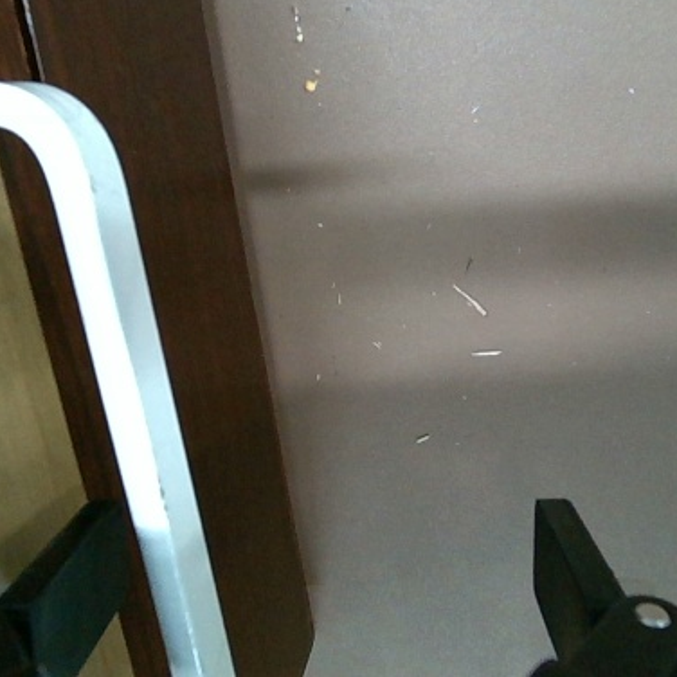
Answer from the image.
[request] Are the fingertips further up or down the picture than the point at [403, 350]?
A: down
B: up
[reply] A
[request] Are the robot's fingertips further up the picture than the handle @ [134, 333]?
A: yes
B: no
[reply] B
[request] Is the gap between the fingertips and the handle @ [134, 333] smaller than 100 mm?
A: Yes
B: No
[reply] A
